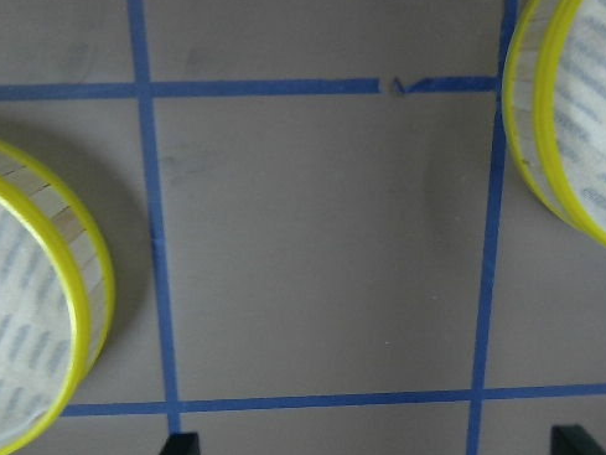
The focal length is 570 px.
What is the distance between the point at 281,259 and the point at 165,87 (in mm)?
141

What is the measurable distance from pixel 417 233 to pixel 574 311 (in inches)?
5.49

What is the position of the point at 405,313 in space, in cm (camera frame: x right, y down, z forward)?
(7.7, 6.4, 42.7)

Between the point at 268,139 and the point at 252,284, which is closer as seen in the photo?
the point at 268,139

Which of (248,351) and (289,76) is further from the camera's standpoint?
(248,351)

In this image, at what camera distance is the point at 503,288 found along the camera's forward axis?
1.381 ft

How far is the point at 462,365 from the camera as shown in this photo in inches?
17.33

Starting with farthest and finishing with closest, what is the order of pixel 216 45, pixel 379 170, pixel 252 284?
pixel 252 284 > pixel 379 170 > pixel 216 45

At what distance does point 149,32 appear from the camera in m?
0.369

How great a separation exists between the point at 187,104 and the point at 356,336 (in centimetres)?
20.7

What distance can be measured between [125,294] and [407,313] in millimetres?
207

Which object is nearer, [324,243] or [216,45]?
[216,45]

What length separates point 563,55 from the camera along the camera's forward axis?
34.9 centimetres

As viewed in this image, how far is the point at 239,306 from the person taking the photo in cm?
42.6

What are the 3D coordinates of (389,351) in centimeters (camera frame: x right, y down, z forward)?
(6.7, 9.5, 43.7)

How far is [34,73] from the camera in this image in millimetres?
377

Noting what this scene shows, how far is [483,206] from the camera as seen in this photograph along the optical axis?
0.402 m

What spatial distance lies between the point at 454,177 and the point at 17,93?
295 millimetres

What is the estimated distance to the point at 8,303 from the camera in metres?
0.393

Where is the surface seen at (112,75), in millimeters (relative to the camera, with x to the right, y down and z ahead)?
(-123, -98, 376)

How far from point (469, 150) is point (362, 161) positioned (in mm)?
74

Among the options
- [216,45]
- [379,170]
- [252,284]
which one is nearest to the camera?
[216,45]

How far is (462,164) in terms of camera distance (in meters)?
0.393
